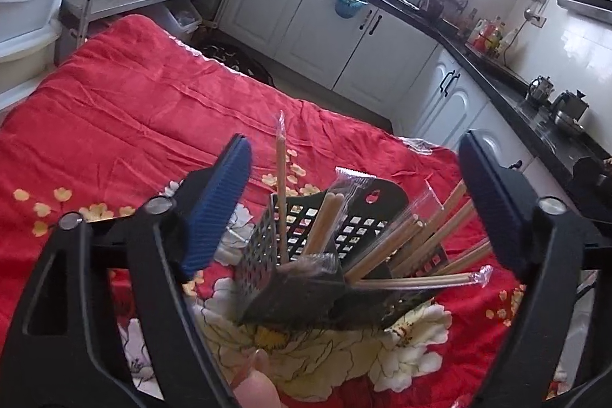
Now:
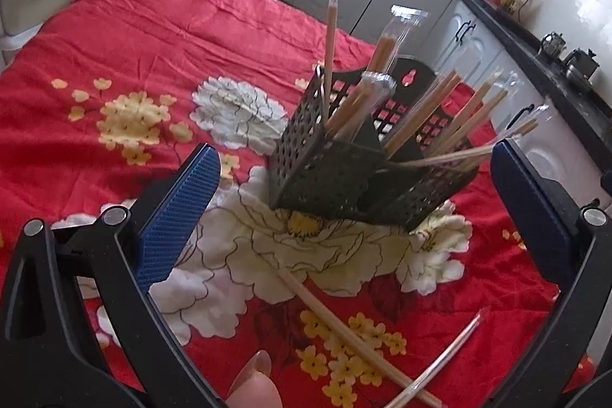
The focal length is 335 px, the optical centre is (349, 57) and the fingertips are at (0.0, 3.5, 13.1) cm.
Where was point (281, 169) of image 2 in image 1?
[248, 281]
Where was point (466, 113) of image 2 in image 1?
[444, 214]
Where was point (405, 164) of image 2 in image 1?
[370, 284]
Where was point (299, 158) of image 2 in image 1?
[261, 282]
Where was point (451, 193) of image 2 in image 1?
[426, 298]
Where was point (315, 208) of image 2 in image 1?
[283, 319]
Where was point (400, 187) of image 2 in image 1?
[368, 302]
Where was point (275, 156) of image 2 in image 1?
[242, 266]
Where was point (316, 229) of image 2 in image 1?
[283, 342]
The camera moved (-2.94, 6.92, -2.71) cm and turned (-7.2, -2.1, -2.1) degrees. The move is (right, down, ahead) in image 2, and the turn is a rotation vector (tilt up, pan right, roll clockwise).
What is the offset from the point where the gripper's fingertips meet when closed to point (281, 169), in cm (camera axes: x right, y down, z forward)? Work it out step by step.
Match in image 1: (248, 281)
Lens distortion: too large to triangulate
Estimated depth ~ 28.7 cm
Right of the camera ~ -6.2 cm
Down from the camera ~ 10.1 cm
Offset = (right, down, depth) - fingertips = (-6.2, 10.1, 28.7) - (0.0, 3.5, 13.1) = (-6.2, 6.6, 15.6) cm
Would the fingertips close on that exact spot? no
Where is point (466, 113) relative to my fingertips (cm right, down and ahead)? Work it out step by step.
Match in image 1: (444, 214)
Lens distortion: too large to triangulate
Estimated depth ~ 34.8 cm
Right of the camera ~ 12.8 cm
Down from the camera ~ 6.1 cm
Offset = (right, down, depth) - fingertips = (12.8, 6.1, 34.8) - (0.0, 3.5, 13.1) = (12.8, 2.6, 21.7) cm
Would the fingertips close on that exact spot? no
